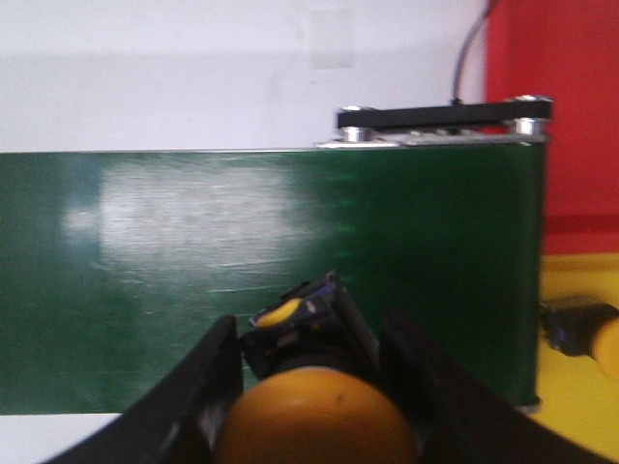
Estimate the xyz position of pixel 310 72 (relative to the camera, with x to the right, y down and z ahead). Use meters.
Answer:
(0.003, -0.103, 0.329)

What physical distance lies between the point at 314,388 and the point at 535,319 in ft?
0.71

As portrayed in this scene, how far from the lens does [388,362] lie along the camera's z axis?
0.10 meters

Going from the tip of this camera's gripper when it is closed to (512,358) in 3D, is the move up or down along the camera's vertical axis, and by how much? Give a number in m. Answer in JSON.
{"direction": "down", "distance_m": 0.043}

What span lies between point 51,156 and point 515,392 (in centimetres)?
28.5

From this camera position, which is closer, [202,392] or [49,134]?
[202,392]

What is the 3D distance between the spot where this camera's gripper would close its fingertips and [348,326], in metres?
0.01

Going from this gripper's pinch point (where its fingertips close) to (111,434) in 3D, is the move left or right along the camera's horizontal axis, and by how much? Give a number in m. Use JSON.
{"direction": "left", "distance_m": 0.031}

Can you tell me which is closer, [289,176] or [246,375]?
[246,375]

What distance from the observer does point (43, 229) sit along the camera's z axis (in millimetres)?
264

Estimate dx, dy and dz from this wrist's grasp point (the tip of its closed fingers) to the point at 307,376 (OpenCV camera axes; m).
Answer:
(-0.003, -0.002, -0.025)

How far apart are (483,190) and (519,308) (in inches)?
2.67

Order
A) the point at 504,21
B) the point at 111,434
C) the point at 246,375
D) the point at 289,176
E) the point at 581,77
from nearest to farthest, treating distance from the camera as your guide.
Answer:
the point at 111,434 < the point at 246,375 < the point at 289,176 < the point at 504,21 < the point at 581,77

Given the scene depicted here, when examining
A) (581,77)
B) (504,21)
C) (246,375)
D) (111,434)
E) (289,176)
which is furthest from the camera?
(581,77)

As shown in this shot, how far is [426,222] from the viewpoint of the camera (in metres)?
0.26

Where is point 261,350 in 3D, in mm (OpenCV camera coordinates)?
(-11, 32, 119)

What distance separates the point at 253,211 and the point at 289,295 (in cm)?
13.0

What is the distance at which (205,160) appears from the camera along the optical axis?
260 millimetres

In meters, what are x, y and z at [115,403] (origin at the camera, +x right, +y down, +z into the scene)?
(-0.106, 0.102, 0.268)

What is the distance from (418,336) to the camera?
0.322 ft

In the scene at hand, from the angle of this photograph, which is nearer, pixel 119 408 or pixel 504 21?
pixel 119 408

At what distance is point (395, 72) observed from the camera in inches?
12.87

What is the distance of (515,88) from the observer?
32.5 cm

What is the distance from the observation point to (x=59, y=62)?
333 millimetres

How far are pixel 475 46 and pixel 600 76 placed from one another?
8.8 centimetres

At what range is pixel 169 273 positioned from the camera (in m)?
0.26

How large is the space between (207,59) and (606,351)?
0.988ft
